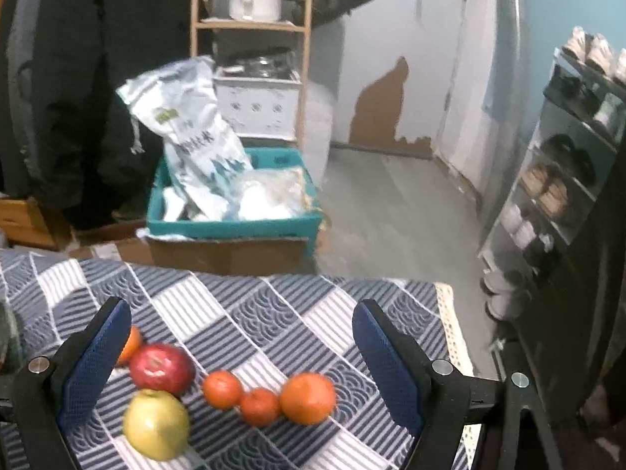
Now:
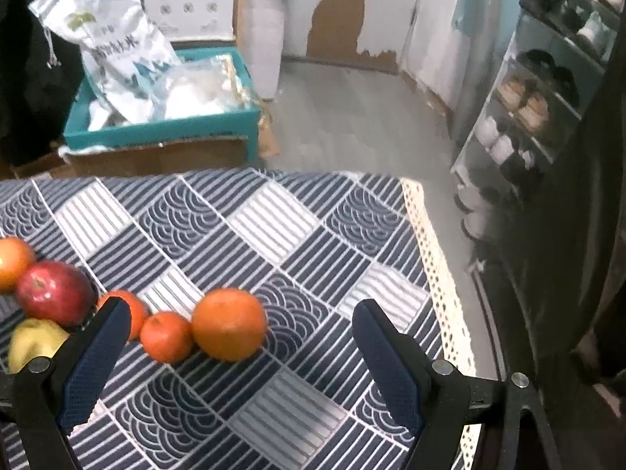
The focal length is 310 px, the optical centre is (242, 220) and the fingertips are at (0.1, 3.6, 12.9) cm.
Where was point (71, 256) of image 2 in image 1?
[169, 337]
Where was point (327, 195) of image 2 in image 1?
[379, 299]
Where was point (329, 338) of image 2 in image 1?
[377, 408]
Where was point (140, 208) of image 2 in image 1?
[232, 304]
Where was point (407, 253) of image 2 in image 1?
[437, 344]
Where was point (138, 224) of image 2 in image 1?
[230, 317]
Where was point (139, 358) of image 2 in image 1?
[233, 421]
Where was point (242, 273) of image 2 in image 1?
[314, 360]
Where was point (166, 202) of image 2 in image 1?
[254, 300]
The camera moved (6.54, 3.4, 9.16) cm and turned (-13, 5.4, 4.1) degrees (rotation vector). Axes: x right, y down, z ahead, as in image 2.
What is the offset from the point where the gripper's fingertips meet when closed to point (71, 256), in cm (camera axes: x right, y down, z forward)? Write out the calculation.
Same point in image 1: (169, 337)
Lens distortion: too large to triangulate
Estimated depth ≈ 30.4 cm
Right of the camera ≈ -18.9 cm
Down from the camera ≈ 4.1 cm
From the fingertips = (right, down, depth) - fingertips = (-18.9, 4.1, 30.4) - (0.1, 3.6, 12.9) = (-19.0, 0.5, 17.5) cm
Would closing now pinch that exact spot? no
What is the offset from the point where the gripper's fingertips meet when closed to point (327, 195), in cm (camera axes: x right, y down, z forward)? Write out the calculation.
Same point in image 1: (379, 299)
Lens distortion: too large to triangulate
Estimated depth ≈ 34.4 cm
Right of the camera ≈ 9.8 cm
Down from the camera ≈ -2.8 cm
From the fingertips = (right, down, depth) - fingertips = (9.8, -2.8, 34.4) - (0.1, 3.6, 12.9) = (9.7, -6.4, 21.5) cm
Would closing now pinch that exact spot? no
